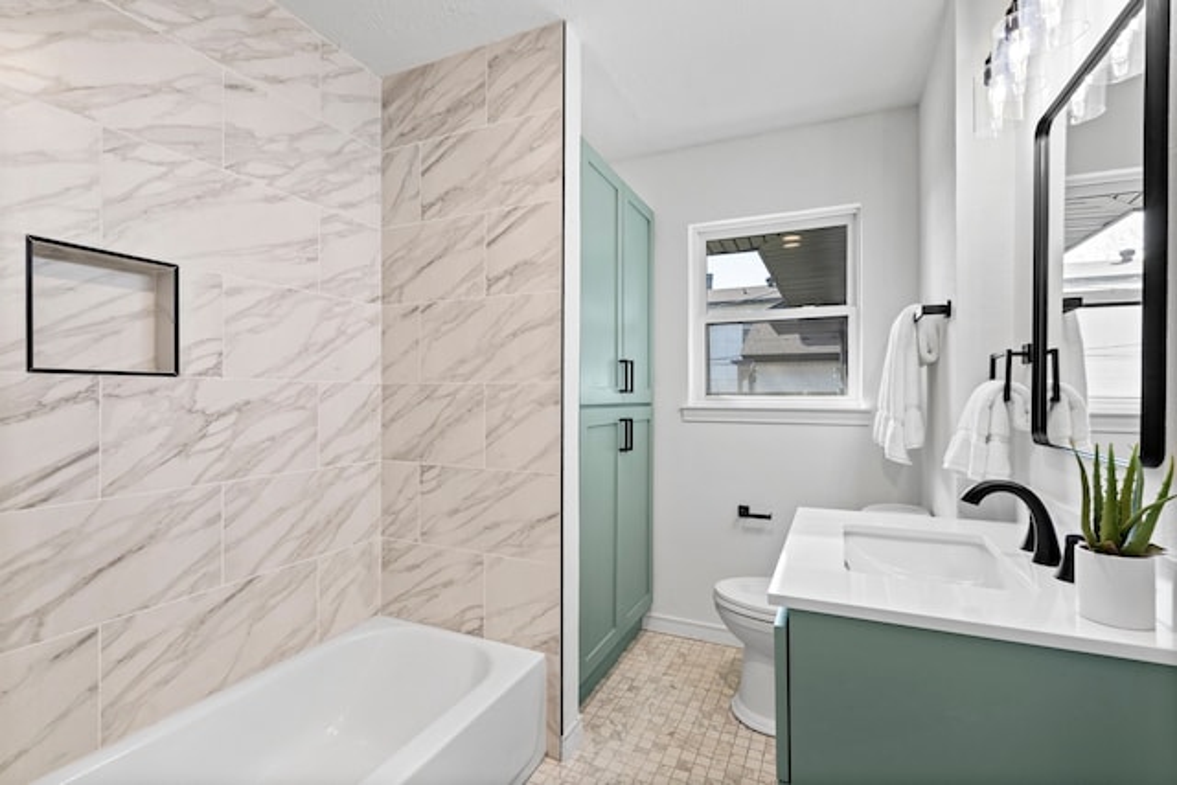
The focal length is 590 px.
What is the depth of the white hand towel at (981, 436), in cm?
148.5
